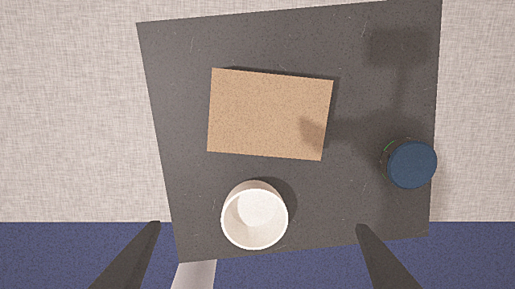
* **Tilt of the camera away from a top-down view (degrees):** 14°
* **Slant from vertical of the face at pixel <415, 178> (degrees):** 90°
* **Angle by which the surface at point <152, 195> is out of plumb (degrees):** 90°
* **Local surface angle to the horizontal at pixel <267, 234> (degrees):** 84°
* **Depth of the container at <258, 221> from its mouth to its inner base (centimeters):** 5.5 centimetres
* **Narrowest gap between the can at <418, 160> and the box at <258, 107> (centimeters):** 12.3 centimetres
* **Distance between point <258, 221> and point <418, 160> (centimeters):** 28.7 centimetres
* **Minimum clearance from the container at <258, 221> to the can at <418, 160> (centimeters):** 17.7 centimetres
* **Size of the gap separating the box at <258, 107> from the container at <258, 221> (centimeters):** 5.7 centimetres
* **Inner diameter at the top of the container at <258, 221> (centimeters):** 9.8 centimetres
